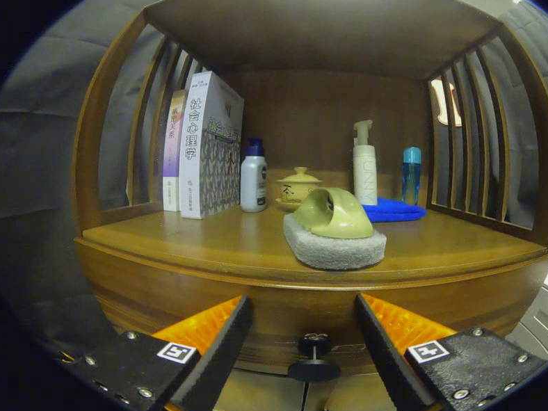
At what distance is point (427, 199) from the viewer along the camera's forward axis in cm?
44.3

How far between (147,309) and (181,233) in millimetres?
103

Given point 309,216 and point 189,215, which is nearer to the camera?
point 309,216

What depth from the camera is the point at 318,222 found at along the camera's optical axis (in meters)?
0.177

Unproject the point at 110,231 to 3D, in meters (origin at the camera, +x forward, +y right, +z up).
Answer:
(0.214, -0.193, -0.035)

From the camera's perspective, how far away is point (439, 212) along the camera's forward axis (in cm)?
37.4

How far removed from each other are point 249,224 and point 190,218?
0.090m

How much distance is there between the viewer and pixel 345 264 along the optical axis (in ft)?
0.484

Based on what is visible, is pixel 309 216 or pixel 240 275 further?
pixel 309 216

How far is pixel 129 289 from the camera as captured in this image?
0.551 ft

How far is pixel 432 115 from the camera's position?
1.266ft

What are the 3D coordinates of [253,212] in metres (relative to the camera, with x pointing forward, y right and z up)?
(0.367, -0.033, -0.013)

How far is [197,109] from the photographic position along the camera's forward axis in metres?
0.283

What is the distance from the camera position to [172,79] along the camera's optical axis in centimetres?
31.3

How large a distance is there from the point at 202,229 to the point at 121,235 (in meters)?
0.097

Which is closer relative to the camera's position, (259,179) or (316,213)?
(316,213)

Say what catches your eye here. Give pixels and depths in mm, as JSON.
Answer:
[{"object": "blue bottle", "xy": [411, 176], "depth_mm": 359}, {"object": "drawer", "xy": [311, 318], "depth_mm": 143}, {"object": "lidded cup", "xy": [297, 188], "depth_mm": 364}, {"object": "pad stand books", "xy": [206, 148], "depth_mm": 310}, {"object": "blue cloth", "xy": [398, 210], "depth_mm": 310}, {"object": "pump bottle", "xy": [364, 165], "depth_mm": 379}]

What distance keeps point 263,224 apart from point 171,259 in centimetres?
14.3
